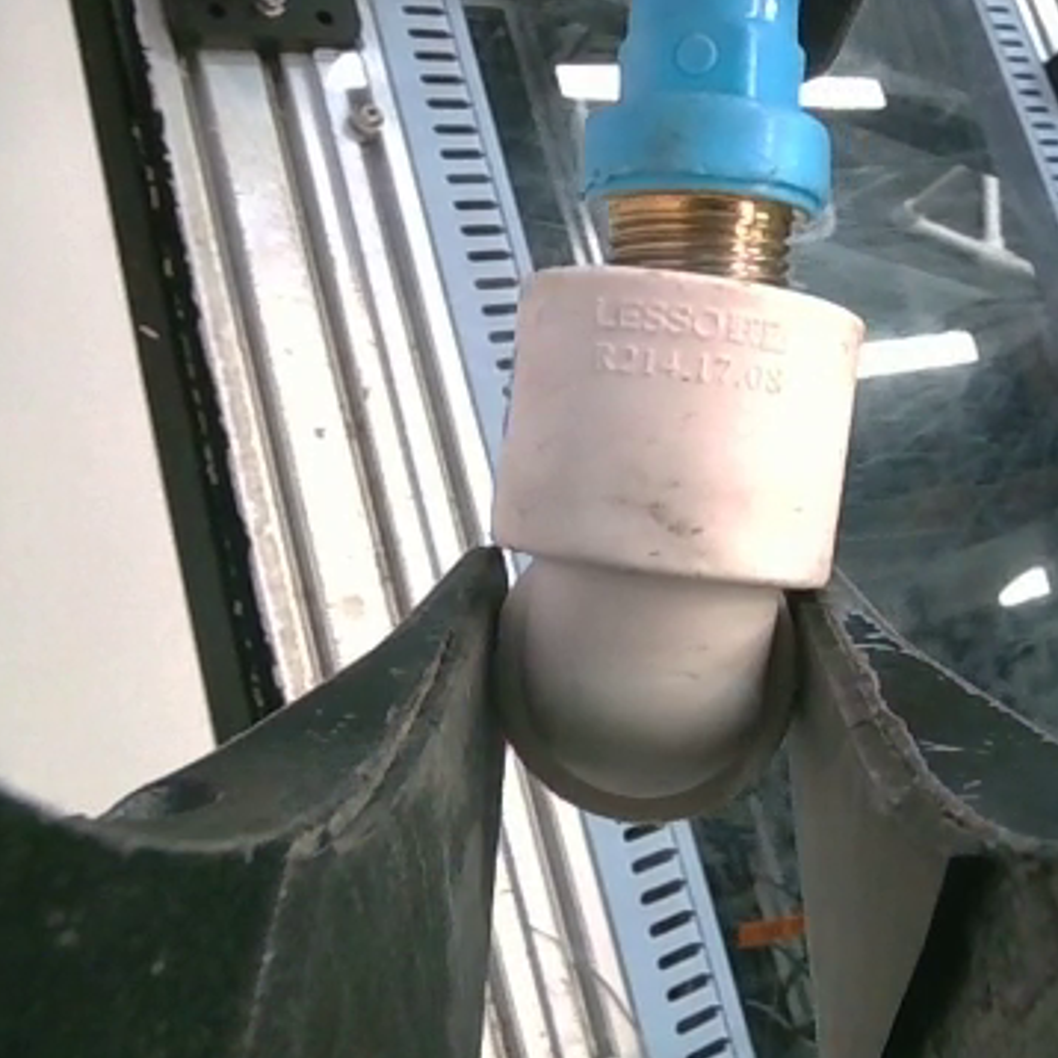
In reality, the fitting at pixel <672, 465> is 3 cm wide.
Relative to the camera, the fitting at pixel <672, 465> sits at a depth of 11 cm.
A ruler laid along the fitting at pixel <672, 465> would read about 6 cm.
